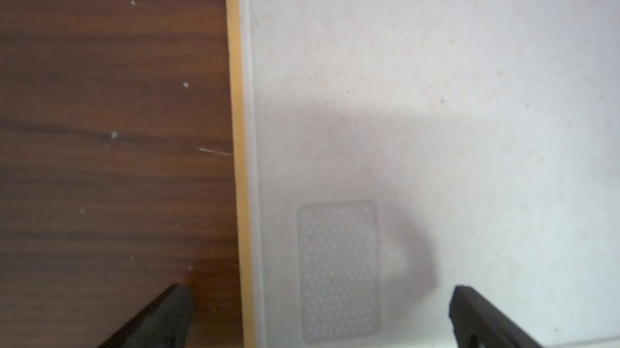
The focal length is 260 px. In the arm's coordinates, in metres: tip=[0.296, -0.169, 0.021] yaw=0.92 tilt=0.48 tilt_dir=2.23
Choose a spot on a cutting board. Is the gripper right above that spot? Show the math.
Cutting board: at (462, 34)
Where the gripper would land: (317, 281)
Offset right in the picture ≈ 0.055 m
Offset up in the picture ≈ 0.087 m
Picture right, in the arm's axes = (cos(yaw), sin(yaw)) = (cos(0.92), sin(0.92)) = (0.606, 0.796)
Picture up, in the arm's axes = (-sin(yaw), cos(yaw)) = (-0.796, 0.606)
Move = offset right × picture right + offset up × picture up = 0.055 × (0.606, 0.796) + 0.087 × (-0.796, 0.606) = (-0.036, 0.097) m
Target = tip + move = (0.296, -0.169) + (-0.036, 0.097) = (0.260, -0.072) m
Distance to move = √((-0.036)² + 0.097²) = 0.103 m
Lined up (within 0.02 m)? 0.103 ≥ 0.02, so no
